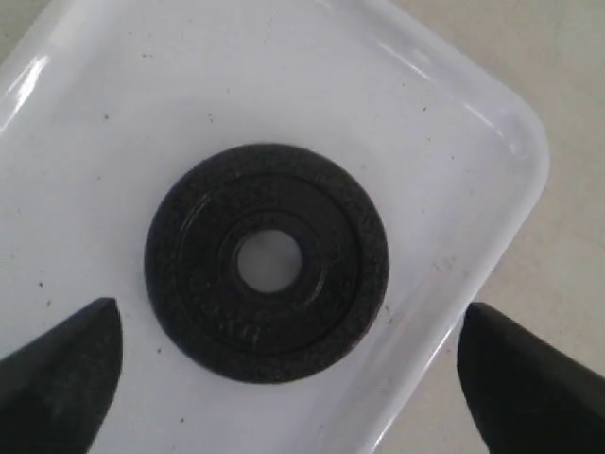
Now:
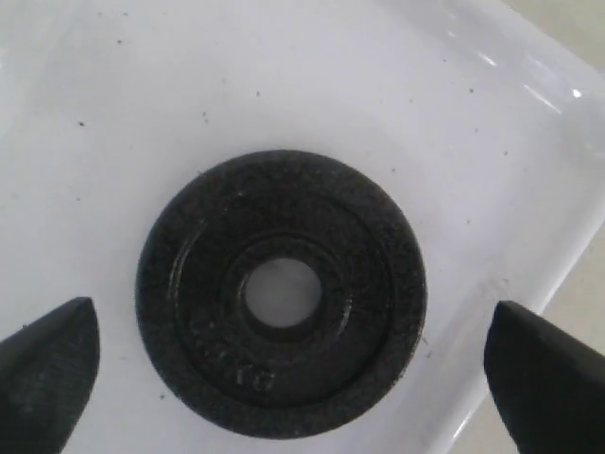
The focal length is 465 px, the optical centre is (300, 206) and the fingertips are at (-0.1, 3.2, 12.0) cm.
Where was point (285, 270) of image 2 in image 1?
[270, 244]
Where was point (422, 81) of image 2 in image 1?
[384, 96]
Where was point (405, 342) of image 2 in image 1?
[369, 303]
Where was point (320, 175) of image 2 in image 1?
[304, 163]
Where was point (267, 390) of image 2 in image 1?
[254, 340]
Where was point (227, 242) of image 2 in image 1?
[224, 215]
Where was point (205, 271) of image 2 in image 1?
[205, 238]
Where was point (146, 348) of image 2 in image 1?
[151, 301]
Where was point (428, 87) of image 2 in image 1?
[389, 101]
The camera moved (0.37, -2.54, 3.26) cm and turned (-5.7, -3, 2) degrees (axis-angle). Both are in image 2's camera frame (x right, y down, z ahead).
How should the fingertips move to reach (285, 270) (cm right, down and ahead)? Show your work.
Same point in image 1: (270, 244)
Lens distortion: small
Without the rotation = (270, 244) rotated by (5.7, 3, -2) degrees = (295, 198)
Shift in y = 198 - 270 = -72 px
Pixels from centre = 198 - 206 = -8 px
Depth = (focal length · move down - pixels from centre · move ahead) / shift = (465 · (-2.54) - (-8) · 3.26) / (-72) = (-1181.1 - (-26.08)) / (-72) = -1155.02 / (-72) = 16.0 cm
Right of the camera = (x - centre x) · depth / focal length = (285 - 300) · 16.0 / 465 = -0.5 cm
Down from the camera = (y - centre y) · depth / focal length = (270 - 206) · 16.0 / 465 = 2.2 cm
Offset = (right, down, depth) - fingertips = (-0.5, 2.2, 16.0) - (-0.1, 3.2, 12.0) = (-0.4, -1.0, 4.0) cm
Would the fingertips close on that exact spot? no
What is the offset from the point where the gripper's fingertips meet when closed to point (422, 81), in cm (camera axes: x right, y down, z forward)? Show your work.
Same point in image 1: (384, 96)
Lens distortion: small
Without the rotation = (384, 96) rotated by (5.7, 3, -2) degrees = (407, 41)
Shift in y = 41 - 81 = -40 px
Pixels from centre = 41 - 206 = -165 px
Depth = (focal length · move down - pixels from centre · move ahead) / shift = (465 · (-2.54) - (-165) · 3.26) / (-40) = (-1181.1 - (-537.9)) / (-40) = -643.2 / (-40) = 16.1 cm
Right of the camera = (x - centre x) · depth / focal length = (422 - 300) · 16.1 / 465 = 4.2 cm
Down from the camera = (y - centre y) · depth / focal length = (81 - 206) · 16.1 / 465 = -4.3 cm
Offset = (right, down, depth) - fingertips = (4.2, -4.3, 16.1) - (-0.1, 3.2, 12.0) = (4.3, -7.5, 4.1) cm
Would the fingertips close on that exact spot? no
